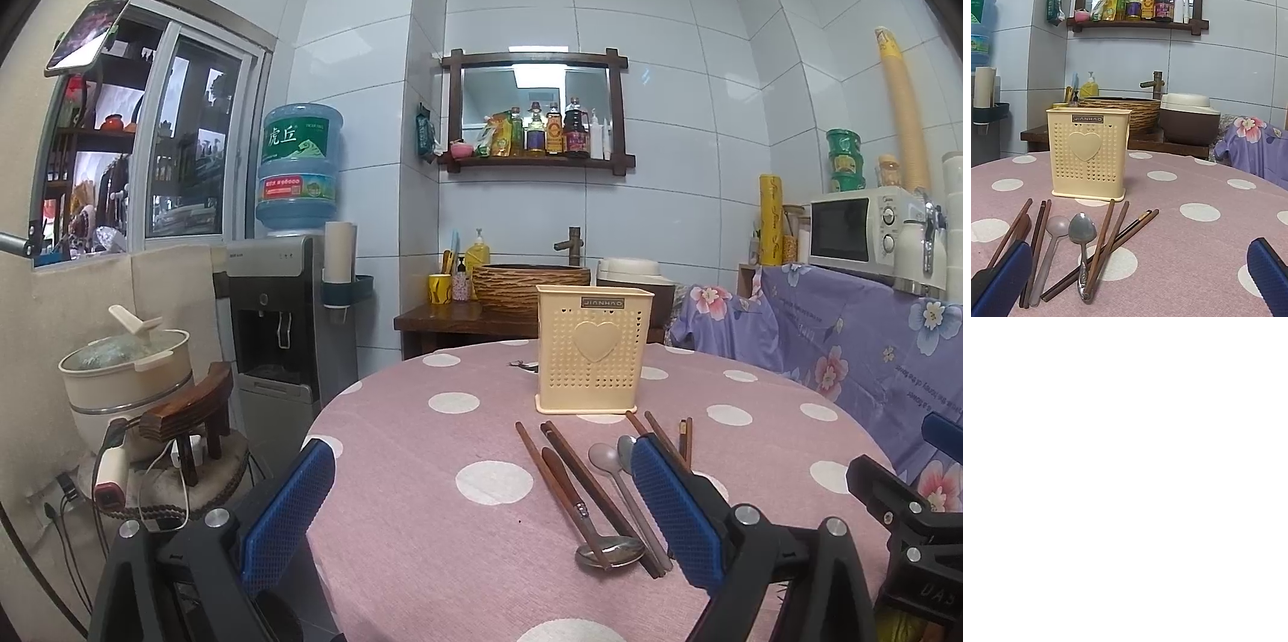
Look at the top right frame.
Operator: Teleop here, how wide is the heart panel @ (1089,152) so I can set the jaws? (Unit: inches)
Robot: The heart panel @ (1089,152): about 2.2 inches.
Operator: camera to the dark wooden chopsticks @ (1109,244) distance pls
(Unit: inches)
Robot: It's about 12.5 inches away.
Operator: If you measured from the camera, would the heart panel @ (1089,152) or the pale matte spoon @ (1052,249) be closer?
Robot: Closer: the pale matte spoon
